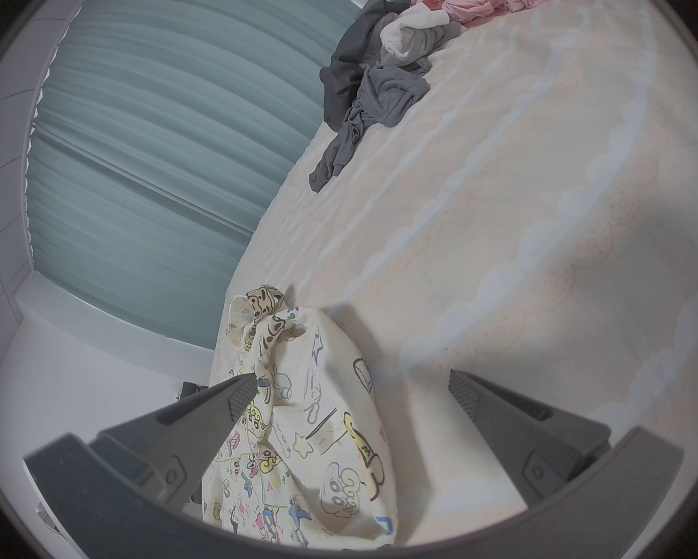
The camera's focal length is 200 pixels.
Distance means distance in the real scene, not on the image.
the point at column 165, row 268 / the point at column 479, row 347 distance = 2069 mm
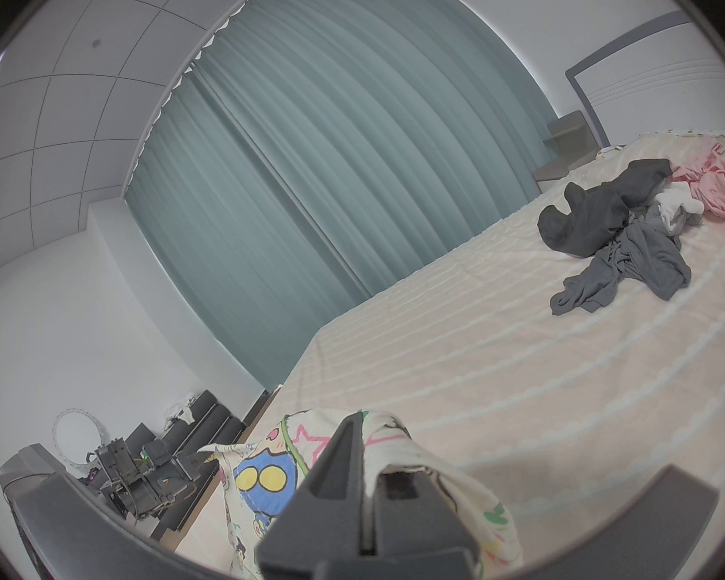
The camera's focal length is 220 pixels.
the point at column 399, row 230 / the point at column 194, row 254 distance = 1806 mm
